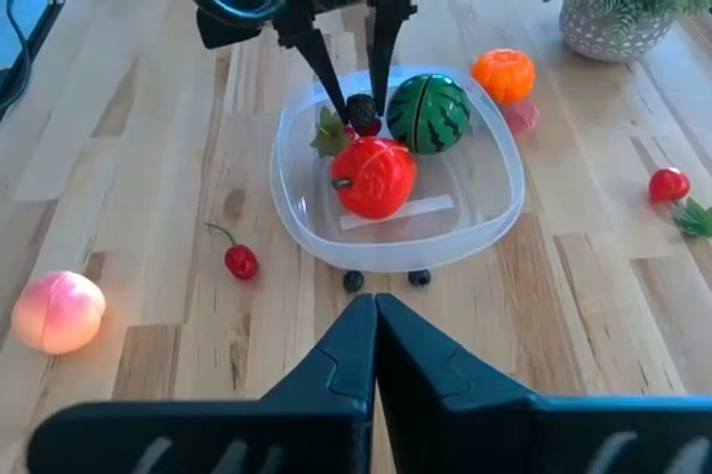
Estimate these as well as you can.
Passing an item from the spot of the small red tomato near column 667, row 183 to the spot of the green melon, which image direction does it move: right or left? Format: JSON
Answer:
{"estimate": "left"}
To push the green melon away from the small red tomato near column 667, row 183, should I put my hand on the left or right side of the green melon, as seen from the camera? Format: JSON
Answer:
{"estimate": "right"}
